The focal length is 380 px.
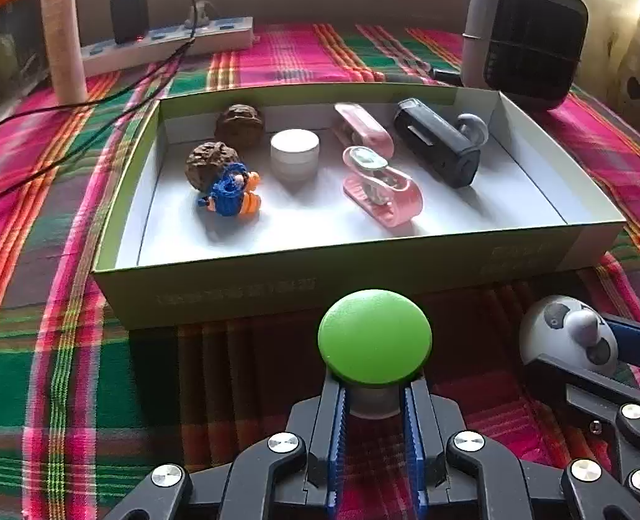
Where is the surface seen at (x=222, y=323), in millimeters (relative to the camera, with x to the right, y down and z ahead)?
(-40, 25, 150)

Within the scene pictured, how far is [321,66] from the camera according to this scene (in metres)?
0.350

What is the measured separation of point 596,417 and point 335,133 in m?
0.208

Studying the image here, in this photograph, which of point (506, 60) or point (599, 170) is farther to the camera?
point (506, 60)

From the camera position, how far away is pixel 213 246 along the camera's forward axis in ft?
0.579

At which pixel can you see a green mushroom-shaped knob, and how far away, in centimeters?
(375, 336), 10.9 centimeters

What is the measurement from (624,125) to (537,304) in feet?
1.311

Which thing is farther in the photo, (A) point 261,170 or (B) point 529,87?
(B) point 529,87

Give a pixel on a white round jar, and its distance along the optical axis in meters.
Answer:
(294, 152), 0.199 meters

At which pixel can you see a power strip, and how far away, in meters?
(169, 41), 0.361 meters

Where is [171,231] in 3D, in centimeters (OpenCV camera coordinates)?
(-7.5, -1.5, 18.3)

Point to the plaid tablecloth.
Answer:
[1, 407]

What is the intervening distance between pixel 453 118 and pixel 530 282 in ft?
0.478

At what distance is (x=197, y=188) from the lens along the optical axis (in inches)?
7.62

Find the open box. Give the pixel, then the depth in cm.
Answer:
(262, 283), 13.5 cm

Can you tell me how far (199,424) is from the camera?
123 millimetres

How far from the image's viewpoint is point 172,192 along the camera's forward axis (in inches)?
8.00

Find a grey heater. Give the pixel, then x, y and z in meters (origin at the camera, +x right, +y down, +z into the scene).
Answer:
[526,35], at (0.171, -0.200, 0.256)

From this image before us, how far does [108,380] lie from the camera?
0.431ft

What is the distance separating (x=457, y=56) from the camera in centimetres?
41.8

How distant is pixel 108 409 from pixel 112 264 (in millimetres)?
56

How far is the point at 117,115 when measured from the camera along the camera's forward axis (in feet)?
0.908
